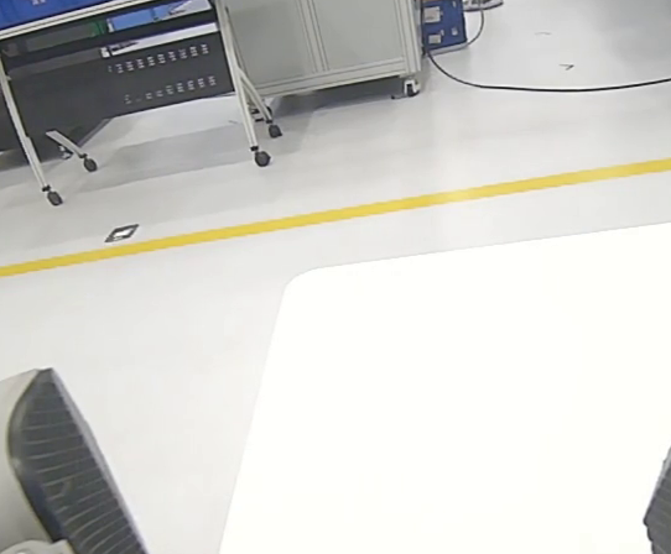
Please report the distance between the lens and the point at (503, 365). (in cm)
Approx. 39.9 cm.

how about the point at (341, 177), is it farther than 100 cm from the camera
Yes.

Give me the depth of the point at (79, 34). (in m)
Approx. 2.906 m.

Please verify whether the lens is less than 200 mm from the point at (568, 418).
No.

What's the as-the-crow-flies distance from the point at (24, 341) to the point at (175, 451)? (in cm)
Approx. 90.5 cm.

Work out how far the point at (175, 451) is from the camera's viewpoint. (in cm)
Approx. 143.4 cm.

